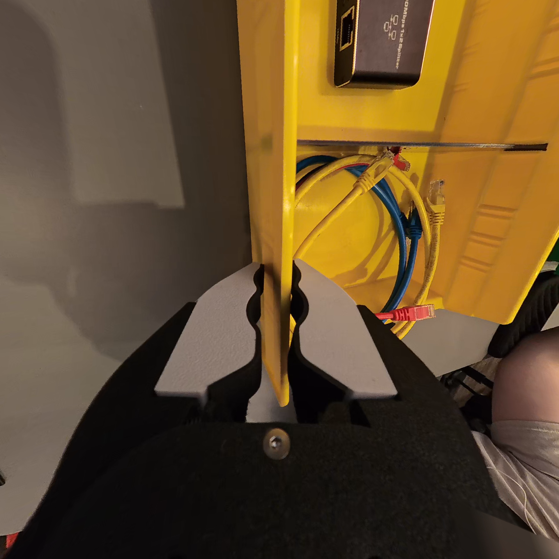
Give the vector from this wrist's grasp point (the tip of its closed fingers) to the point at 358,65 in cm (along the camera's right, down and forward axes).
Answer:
(5.0, -12.3, 0.0)

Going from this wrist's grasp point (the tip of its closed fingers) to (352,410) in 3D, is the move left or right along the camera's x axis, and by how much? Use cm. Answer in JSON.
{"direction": "right", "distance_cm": 2.1}

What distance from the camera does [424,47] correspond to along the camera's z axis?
0.15m

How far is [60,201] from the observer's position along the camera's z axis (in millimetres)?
139

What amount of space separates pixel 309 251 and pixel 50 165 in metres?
0.18

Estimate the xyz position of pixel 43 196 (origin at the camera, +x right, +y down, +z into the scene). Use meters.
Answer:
(-0.136, -0.048, 0.135)

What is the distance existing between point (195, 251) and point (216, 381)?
134 millimetres

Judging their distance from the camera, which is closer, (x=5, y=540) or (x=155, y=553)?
(x=155, y=553)

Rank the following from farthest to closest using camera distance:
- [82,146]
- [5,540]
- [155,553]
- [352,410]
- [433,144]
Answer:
[5,540], [433,144], [82,146], [352,410], [155,553]

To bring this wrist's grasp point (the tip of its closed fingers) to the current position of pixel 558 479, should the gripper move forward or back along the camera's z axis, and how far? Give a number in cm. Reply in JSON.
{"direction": "forward", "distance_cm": 20.8}

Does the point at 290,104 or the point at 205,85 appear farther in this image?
the point at 205,85

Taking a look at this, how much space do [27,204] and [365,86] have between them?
8.93 inches

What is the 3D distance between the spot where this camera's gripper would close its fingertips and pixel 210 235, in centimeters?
6.7

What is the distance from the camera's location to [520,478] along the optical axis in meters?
0.37

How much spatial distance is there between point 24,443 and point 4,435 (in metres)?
0.02

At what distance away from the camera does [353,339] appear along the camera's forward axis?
0.08 meters

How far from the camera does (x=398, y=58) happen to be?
149 mm

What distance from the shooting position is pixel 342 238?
220 millimetres

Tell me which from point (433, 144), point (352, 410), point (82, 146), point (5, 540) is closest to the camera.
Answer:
point (352, 410)

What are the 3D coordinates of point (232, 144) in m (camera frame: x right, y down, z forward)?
(-0.032, -0.091, 0.159)

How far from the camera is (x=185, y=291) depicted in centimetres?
19.0

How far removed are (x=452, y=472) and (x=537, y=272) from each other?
0.21m

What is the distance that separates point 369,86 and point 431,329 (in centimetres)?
33.3

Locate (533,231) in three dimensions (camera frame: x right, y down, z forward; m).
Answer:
(0.186, -0.035, 0.172)

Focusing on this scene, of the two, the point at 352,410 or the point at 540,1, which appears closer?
the point at 352,410

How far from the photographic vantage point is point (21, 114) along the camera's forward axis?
0.391ft

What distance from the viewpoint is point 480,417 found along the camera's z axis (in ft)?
4.84
